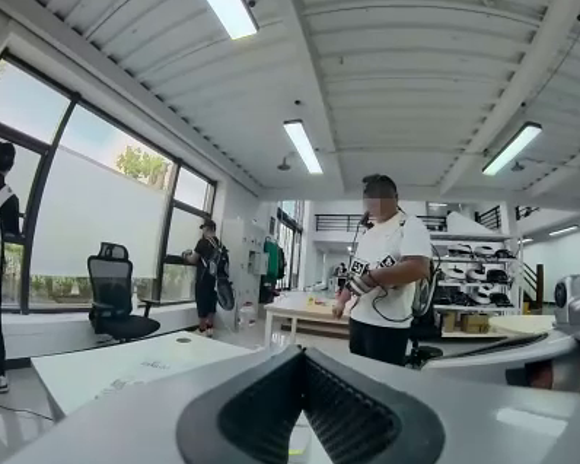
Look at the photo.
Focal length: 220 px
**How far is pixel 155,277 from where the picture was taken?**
270.4 cm

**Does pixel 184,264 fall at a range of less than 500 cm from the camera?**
Yes

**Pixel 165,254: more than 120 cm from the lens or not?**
Yes

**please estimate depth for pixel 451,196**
360.7 cm

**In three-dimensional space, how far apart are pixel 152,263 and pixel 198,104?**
212.1 cm

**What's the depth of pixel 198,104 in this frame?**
232.8 cm

